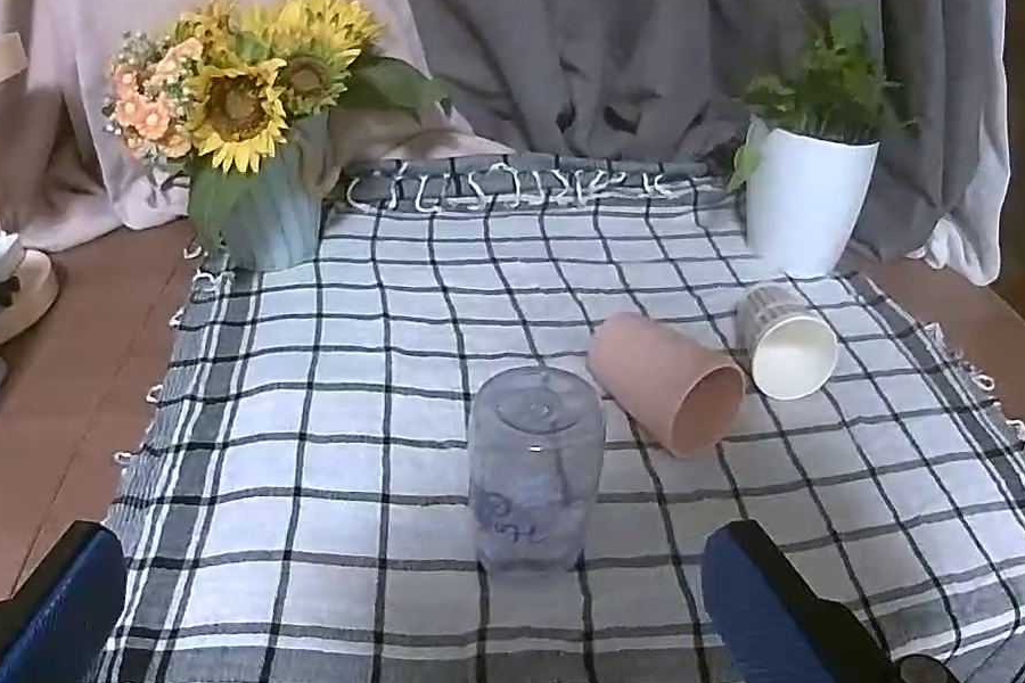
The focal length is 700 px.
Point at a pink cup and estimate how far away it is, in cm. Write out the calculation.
Pixel: (667, 384)
Endpoints: (638, 426), (685, 336)
Size in pixels = √((685 - 638)² + (426 - 336)²) = 102 px
Actual size ≈ 7.0 cm
Distance from the camera = focal length × actual size / size in pixels = 700 × 7.0 / 102 = 48.0 cm
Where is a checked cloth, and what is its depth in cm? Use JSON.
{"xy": [306, 467], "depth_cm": 47.5}
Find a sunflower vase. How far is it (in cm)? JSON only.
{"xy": [252, 124], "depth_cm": 54.6}
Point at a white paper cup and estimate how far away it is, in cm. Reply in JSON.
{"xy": [788, 340], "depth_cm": 48.6}
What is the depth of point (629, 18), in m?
0.67
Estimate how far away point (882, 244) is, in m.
0.67
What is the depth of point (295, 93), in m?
0.55
